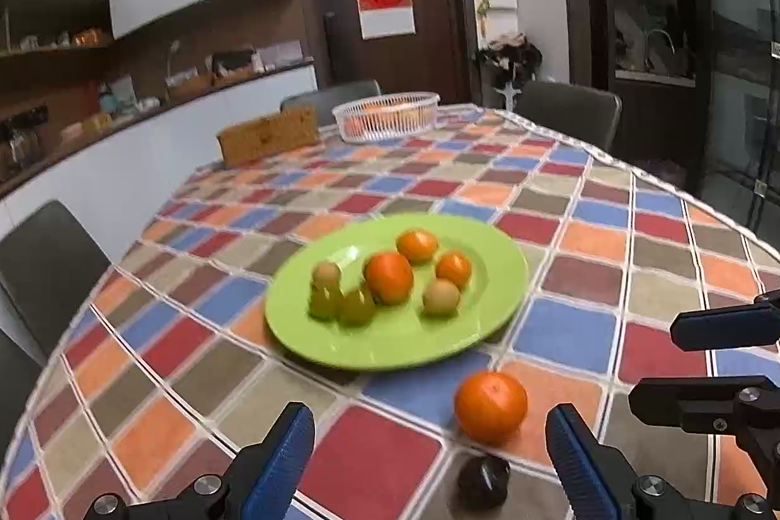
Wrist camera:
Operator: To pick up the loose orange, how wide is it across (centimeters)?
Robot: approximately 4 centimeters
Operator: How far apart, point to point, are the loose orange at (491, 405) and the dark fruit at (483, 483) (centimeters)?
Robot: approximately 4 centimeters
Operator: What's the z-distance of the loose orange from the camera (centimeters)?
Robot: approximately 19 centimeters
